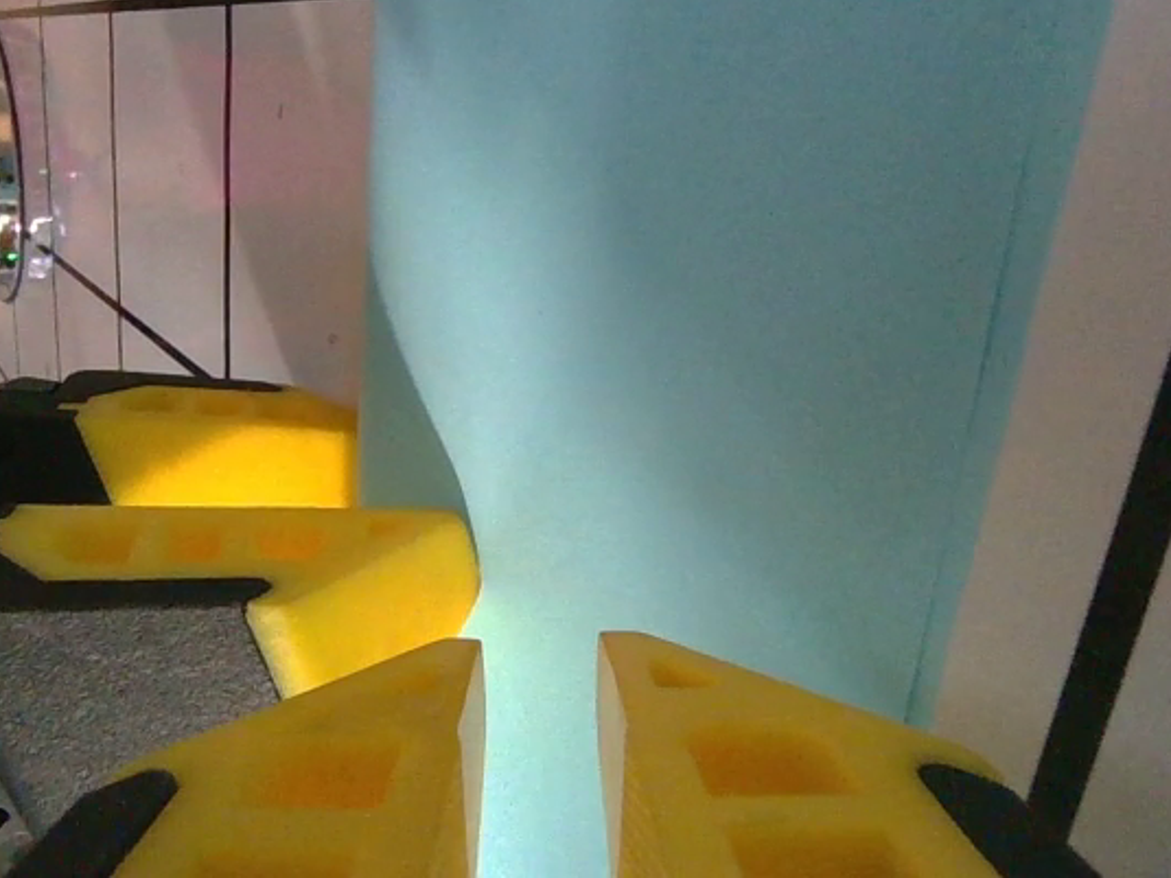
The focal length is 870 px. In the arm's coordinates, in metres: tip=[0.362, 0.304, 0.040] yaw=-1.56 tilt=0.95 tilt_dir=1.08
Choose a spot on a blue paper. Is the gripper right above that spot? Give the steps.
Blue paper: at (734, 95)
Going straight down, the gripper lands at: (704, 618)
Gap right in the image ≈ 0.008 m
Gap up in the image ≈ 0.064 m
Image right, in the arm's axes = (cos(yaw), sin(yaw)) = (cos(-1.56), sin(-1.56)) = (0.011, -1.000)
Image up, in the arm's axes = (-sin(yaw), cos(yaw)) = (1.000, 0.011)
Move = gap right × image right + gap up × image up = 0.008 × (0.011, -1.000) + 0.064 × (1.000, 0.011) = (0.064, -0.007) m
New position = tip + move = (0.362, 0.304) + (0.064, -0.007) = (0.426, 0.297) m
Distance to move = √(0.064² + (-0.007)²) = 0.064 m
Lined up (within 0.02 m)? 0.064 ≥ 0.02, so no
